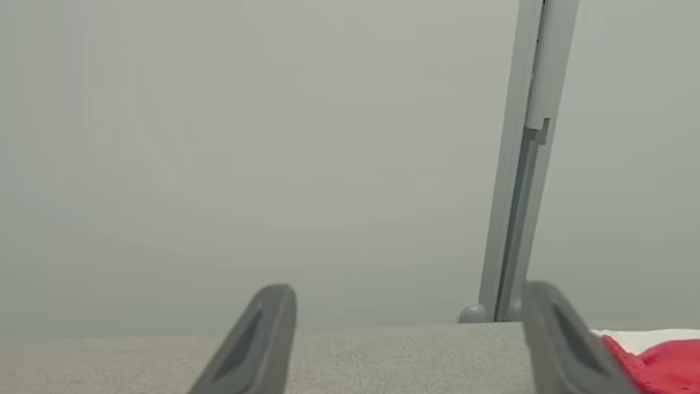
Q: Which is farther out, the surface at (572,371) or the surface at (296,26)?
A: the surface at (296,26)
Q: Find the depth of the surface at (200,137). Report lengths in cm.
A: 65.1 centimeters
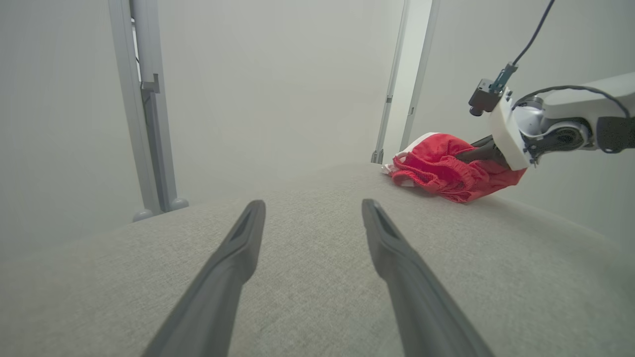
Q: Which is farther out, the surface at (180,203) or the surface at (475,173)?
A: the surface at (180,203)
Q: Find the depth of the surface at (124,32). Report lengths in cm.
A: 38.8 centimeters
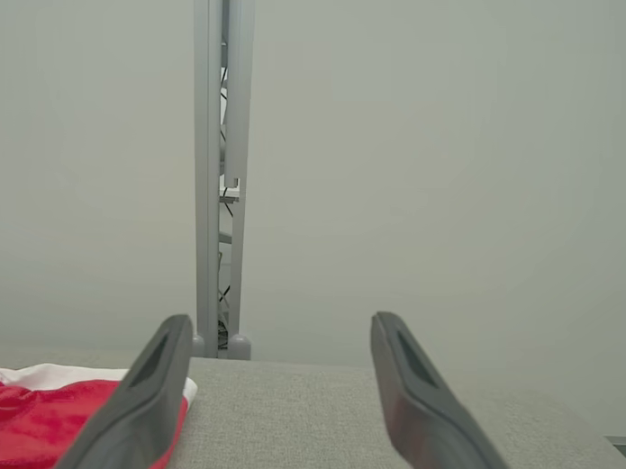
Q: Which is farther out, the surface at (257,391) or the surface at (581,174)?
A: the surface at (581,174)
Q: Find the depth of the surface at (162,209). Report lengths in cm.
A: 64.0 centimeters
